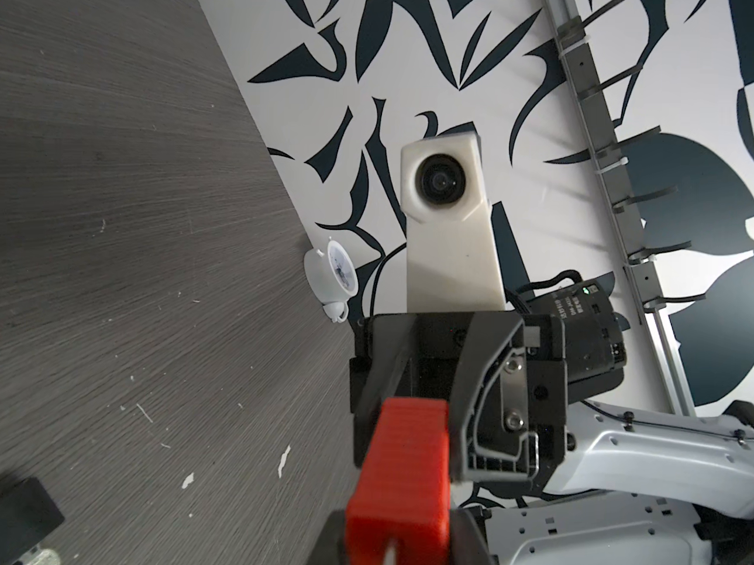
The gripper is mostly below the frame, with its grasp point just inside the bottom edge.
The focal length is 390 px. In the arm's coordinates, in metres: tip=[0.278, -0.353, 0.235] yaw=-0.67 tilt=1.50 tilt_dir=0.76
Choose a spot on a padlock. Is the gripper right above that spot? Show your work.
Padlock: pixel (1, 533)
Going straight down, the gripper lands at: (391, 538)
Gap right in the image ≈ -0.011 m
Gap up in the image ≈ 0.049 m
Image right, in the arm's axes = (cos(yaw), sin(yaw)) = (cos(-0.67), sin(-0.67)) = (0.784, -0.621)
Image up, in the arm's axes = (-sin(yaw), cos(yaw)) = (0.621, 0.784)
Move = gap right · image right + gap up · image up = -0.011 · (0.784, -0.621) + 0.049 · (0.621, 0.784) = (0.022, 0.045) m
Goal = tip + move = (0.278, -0.353) + (0.022, 0.045) = (0.300, -0.308) m
Length of the move = √(0.022² + 0.045²) = 0.050 m
Lined up (within 0.02 m)? 0.050 ≥ 0.02, so no
